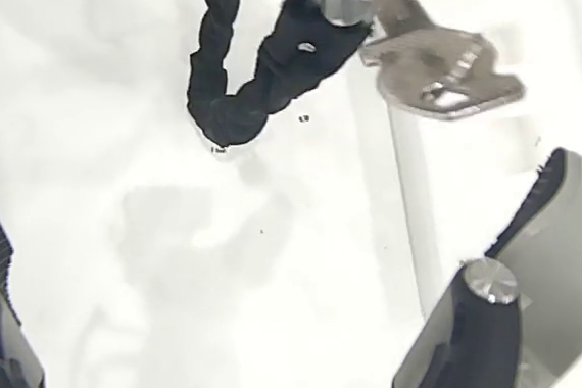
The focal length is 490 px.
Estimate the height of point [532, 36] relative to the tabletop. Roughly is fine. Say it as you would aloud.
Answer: three centimetres
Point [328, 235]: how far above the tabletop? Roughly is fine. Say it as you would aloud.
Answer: zero centimetres
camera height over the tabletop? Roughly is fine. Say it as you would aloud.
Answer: forty-two centimetres
